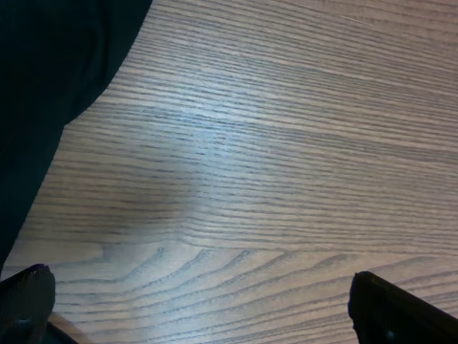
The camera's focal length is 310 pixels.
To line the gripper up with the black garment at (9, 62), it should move 10 cm left and 5 cm up.
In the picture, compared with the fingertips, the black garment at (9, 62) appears higher.
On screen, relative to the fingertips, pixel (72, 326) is lower.
